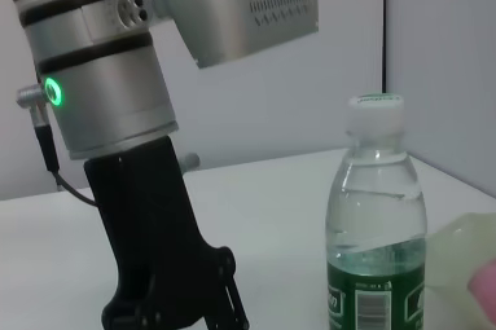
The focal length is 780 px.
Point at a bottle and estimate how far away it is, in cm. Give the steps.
Pixel: (376, 220)
Endpoints: (326, 242), (425, 242)
Span in the image = 425 - 326 = 99 px
Physical span ≈ 5.7 cm
Depth = focal length · physical span / span in the image = 780 · 5.7 / 99 = 44.9 cm
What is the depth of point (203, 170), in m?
0.959
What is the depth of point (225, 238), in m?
0.743
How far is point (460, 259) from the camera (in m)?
0.584
